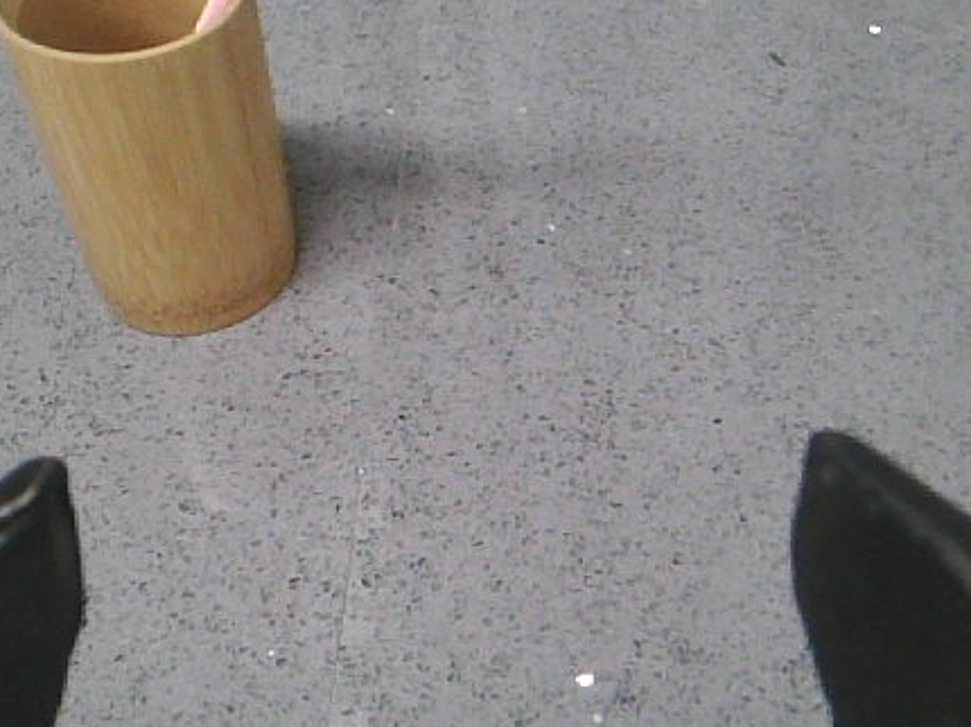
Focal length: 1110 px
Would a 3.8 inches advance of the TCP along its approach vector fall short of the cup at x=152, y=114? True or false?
true
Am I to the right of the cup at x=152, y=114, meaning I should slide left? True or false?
true
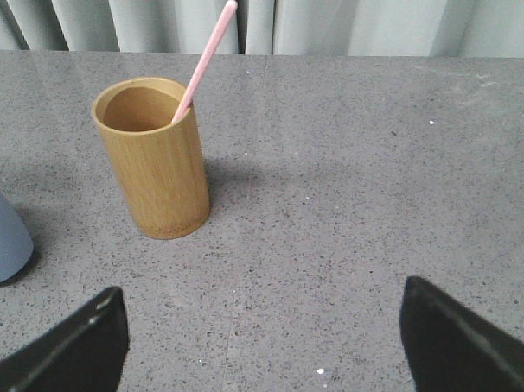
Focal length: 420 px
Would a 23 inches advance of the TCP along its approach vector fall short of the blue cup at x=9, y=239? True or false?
false
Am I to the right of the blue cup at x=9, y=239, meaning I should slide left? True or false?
true
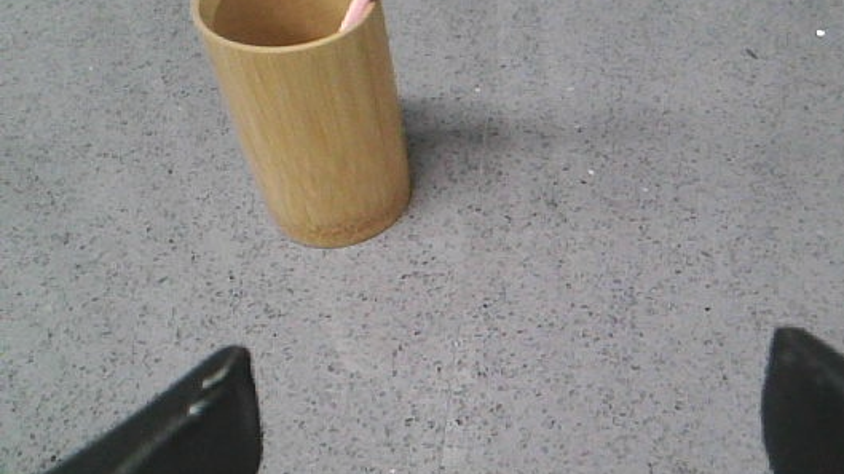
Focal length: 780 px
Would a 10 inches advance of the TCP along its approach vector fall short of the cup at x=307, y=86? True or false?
false
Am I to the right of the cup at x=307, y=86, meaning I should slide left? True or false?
true
